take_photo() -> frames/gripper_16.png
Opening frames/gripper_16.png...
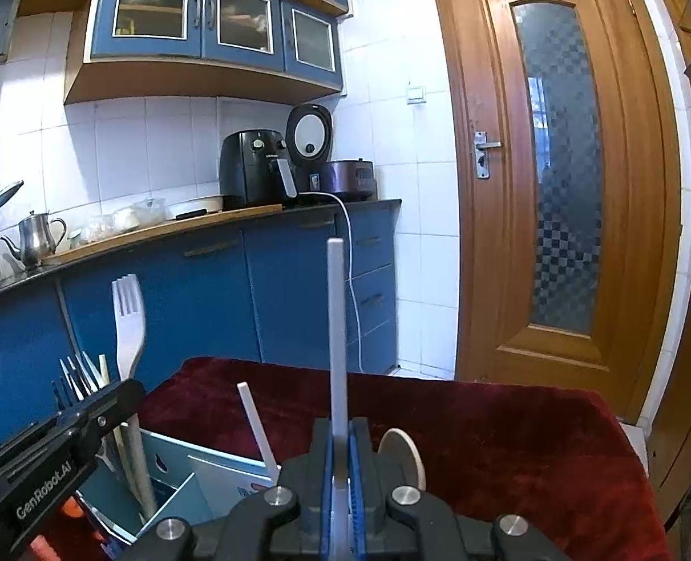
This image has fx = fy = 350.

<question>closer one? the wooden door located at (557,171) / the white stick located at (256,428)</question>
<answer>white stick</answer>
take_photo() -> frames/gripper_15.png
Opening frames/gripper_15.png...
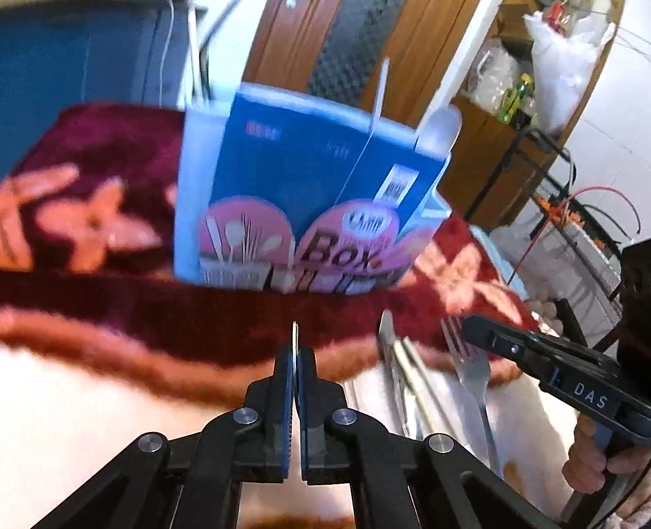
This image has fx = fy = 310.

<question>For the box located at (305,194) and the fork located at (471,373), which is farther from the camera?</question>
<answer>fork</answer>
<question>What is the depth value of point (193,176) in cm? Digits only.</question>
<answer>13.5</answer>
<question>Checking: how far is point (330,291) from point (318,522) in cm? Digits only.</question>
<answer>14.8</answer>
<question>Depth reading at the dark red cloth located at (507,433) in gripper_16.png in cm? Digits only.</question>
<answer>28.9</answer>
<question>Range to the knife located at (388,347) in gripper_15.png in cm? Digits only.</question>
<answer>19.3</answer>
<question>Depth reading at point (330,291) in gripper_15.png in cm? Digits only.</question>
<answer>21.4</answer>
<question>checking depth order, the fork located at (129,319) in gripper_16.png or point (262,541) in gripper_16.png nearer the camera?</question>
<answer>point (262,541) in gripper_16.png</answer>
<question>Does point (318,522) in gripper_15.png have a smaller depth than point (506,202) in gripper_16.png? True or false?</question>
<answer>true</answer>
